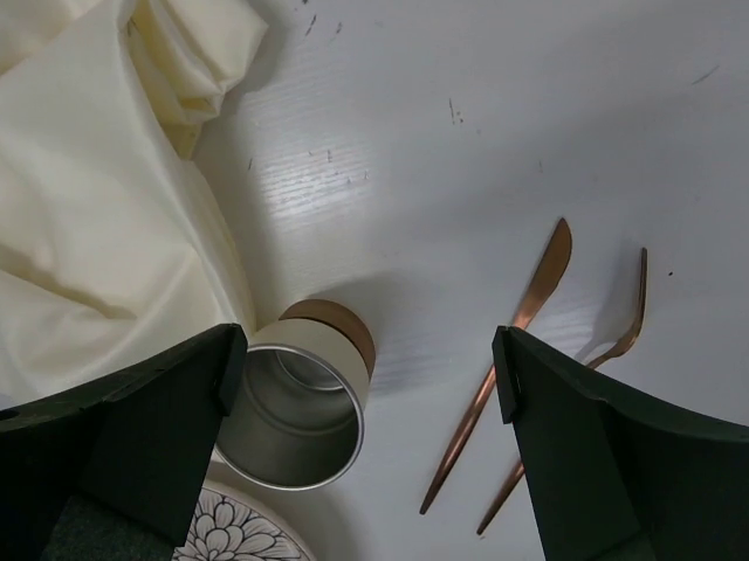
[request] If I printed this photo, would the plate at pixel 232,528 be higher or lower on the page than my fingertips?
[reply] lower
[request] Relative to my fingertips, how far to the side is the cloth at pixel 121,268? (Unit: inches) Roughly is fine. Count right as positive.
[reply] -6
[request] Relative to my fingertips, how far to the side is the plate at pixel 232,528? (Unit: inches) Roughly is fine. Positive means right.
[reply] -4
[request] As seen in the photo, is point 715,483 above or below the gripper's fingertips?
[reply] below
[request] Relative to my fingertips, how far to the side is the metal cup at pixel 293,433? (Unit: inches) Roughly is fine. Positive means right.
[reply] -2
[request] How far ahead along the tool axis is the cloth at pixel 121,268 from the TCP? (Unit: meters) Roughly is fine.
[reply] 0.10
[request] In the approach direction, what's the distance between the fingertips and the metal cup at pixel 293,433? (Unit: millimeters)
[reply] 16
